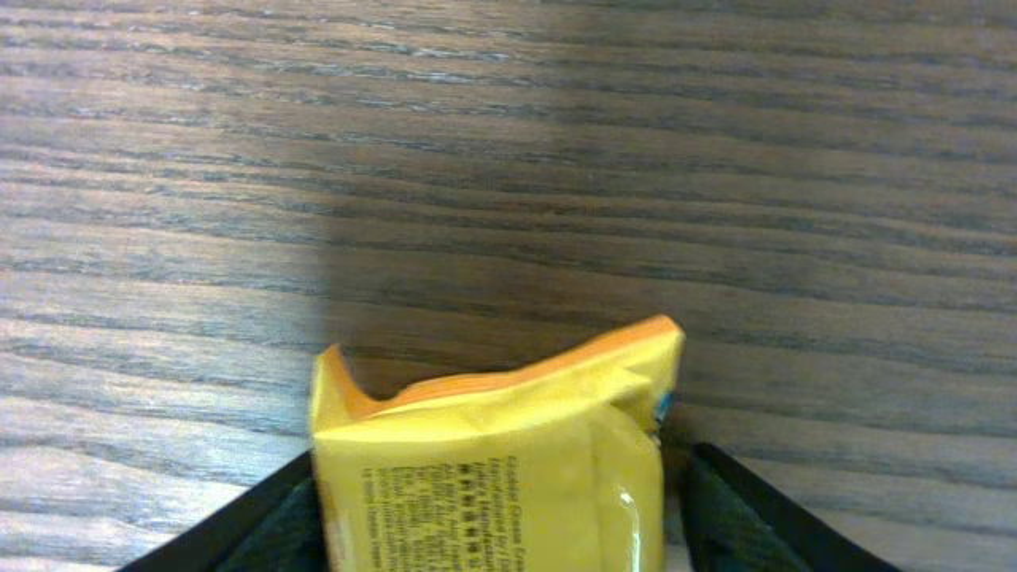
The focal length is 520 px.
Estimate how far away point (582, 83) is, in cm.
9.1
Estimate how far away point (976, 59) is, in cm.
8.8
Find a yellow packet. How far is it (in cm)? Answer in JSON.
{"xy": [488, 474], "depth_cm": 7.2}
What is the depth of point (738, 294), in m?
0.094
